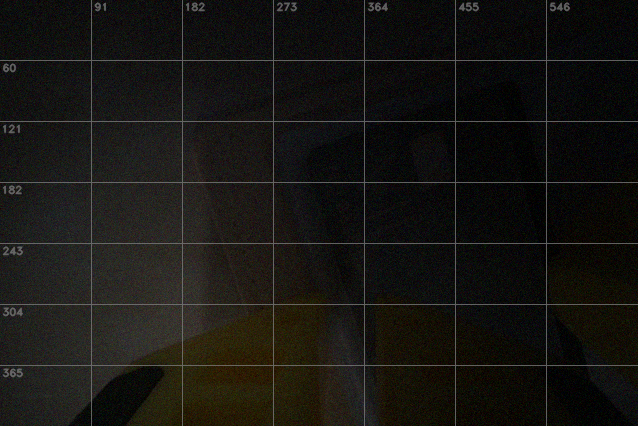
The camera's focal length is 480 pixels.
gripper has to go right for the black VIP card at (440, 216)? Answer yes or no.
Yes.
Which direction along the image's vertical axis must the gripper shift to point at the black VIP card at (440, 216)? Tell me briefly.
Up, in the image.
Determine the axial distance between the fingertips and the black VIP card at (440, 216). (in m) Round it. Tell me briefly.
Estimated 0.02 metres.
